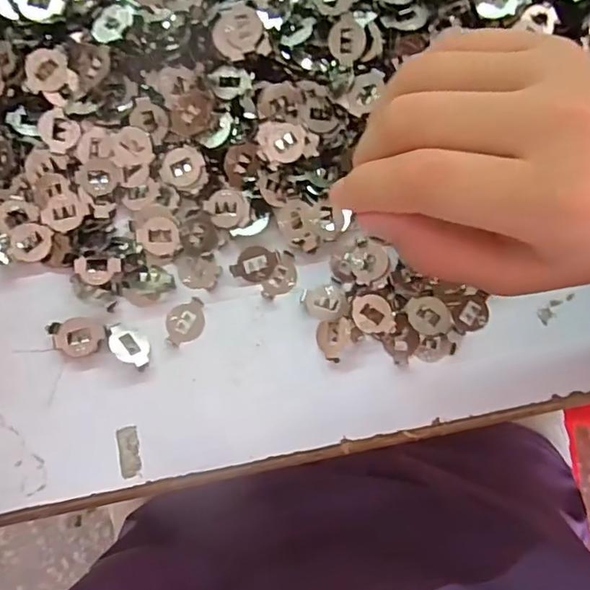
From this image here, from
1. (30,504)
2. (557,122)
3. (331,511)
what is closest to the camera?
(557,122)

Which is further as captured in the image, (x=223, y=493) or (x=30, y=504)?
(x=223, y=493)

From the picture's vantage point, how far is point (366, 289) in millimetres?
249

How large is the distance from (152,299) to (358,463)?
22.9 cm

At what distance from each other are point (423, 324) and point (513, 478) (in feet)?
0.780

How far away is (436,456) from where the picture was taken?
417mm

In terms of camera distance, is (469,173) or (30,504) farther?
(30,504)

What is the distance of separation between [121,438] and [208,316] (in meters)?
0.062

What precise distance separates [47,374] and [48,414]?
17 mm

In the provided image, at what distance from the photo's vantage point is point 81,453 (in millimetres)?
232

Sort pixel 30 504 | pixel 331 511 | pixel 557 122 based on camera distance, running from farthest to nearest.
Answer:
pixel 331 511 → pixel 30 504 → pixel 557 122

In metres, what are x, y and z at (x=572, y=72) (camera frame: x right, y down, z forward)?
(0.073, -0.059, 0.149)

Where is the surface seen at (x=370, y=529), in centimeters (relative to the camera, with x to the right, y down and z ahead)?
(5.0, 15.5, 37.2)

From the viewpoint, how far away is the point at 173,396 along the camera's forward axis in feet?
0.785

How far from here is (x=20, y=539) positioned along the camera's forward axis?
930 millimetres

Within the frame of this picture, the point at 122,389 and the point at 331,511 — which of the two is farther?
the point at 331,511

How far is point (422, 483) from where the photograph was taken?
39.6 cm

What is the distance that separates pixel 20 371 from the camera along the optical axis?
0.240 metres

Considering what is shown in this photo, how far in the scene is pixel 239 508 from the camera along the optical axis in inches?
15.57

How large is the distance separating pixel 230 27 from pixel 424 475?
31.6 centimetres

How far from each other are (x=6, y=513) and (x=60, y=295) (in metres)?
0.092

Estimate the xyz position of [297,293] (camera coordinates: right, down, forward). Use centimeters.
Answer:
(0.1, -0.1, 25.0)

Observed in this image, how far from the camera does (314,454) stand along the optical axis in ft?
0.776
